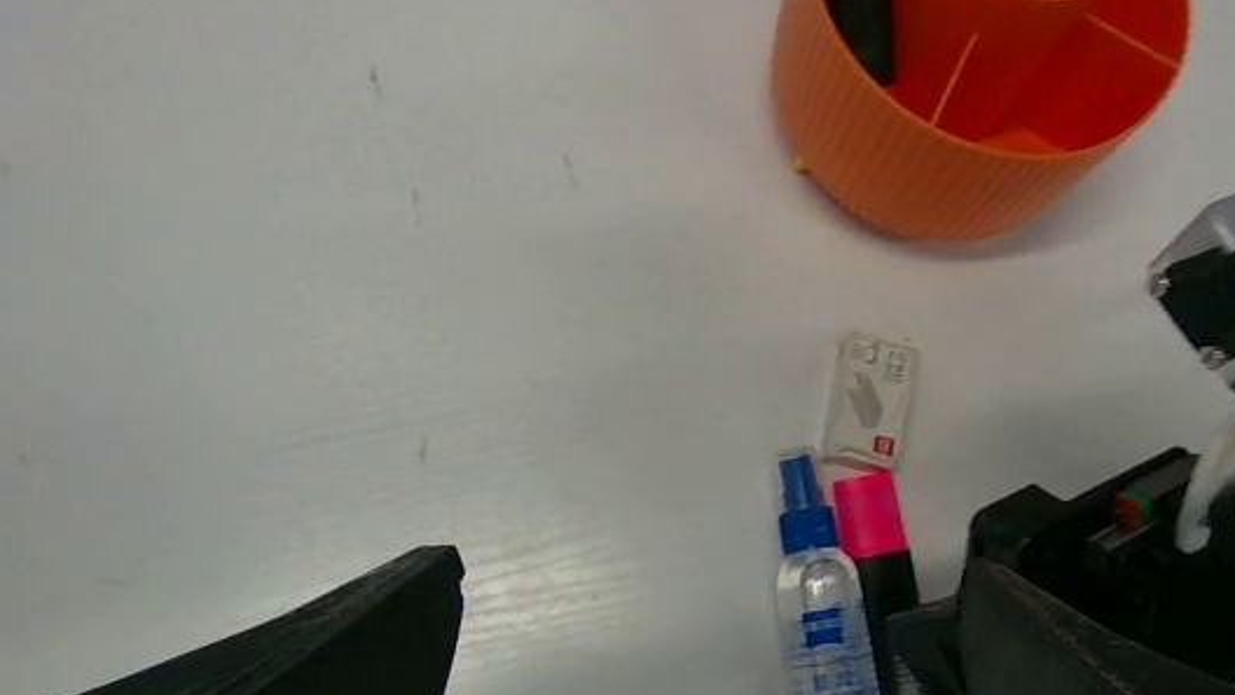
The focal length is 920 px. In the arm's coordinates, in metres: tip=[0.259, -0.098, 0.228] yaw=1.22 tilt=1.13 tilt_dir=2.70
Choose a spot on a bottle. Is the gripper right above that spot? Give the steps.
Bottle: at (822, 614)
Going straight down, the gripper lands at: (626, 643)
Gap right in the image ≈ 0.070 m
Gap up in the image ≈ 0.010 m
Image right, in the arm's axes = (cos(yaw), sin(yaw)) = (cos(1.22), sin(1.22)) = (0.344, 0.939)
Image up, in the arm's axes = (-sin(yaw), cos(yaw)) = (-0.939, 0.344)
Move = gap right × image right + gap up × image up = 0.070 × (0.344, 0.939) + 0.010 × (-0.939, 0.344) = (0.015, 0.069) m
New position = tip + move = (0.259, -0.098) + (0.015, 0.069) = (0.274, -0.029) m
Distance to move = √(0.015² + 0.069²) = 0.071 m
Lined up (within 0.02 m)? 0.071 ≥ 0.02, so no
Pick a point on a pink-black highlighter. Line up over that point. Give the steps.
Pink-black highlighter: at (868, 511)
Going straight down, the gripper lands at: (626, 643)
Gap right in the image ≈ 0.093 m
Gap up in the image ≈ 0.052 m
Image right, in the arm's axes = (cos(yaw), sin(yaw)) = (cos(1.22), sin(1.22)) = (0.344, 0.939)
Image up, in the arm's axes = (-sin(yaw), cos(yaw)) = (-0.939, 0.344)
Move = gap right × image right + gap up × image up = 0.093 × (0.344, 0.939) + 0.052 × (-0.939, 0.344) = (-0.017, 0.105) m
New position = tip + move = (0.259, -0.098) + (-0.017, 0.105) = (0.242, 0.007) m
Distance to move = √((-0.017)² + 0.105²) = 0.106 m
Lined up to begin with (within 0.02 m)? 0.106 ≥ 0.02, so no
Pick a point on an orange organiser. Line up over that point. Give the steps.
Orange organiser: at (1025, 83)
Going straight down, the gripper lands at: (626, 643)
Gap right in the image ≈ 0.141 m
Gap up in the image ≈ 0.211 m
Image right, in the arm's axes = (cos(yaw), sin(yaw)) = (cos(1.22), sin(1.22)) = (0.344, 0.939)
Image up, in the arm's axes = (-sin(yaw), cos(yaw)) = (-0.939, 0.344)
Move = gap right × image right + gap up × image up = 0.141 × (0.344, 0.939) + 0.211 × (-0.939, 0.344) = (-0.150, 0.205) m
New position = tip + move = (0.259, -0.098) + (-0.150, 0.205) = (0.109, 0.107) m
Distance to move = √((-0.150)² + 0.205²) = 0.254 m
Lined up to begin with (within 0.02 m)? 0.254 ≥ 0.02, so no
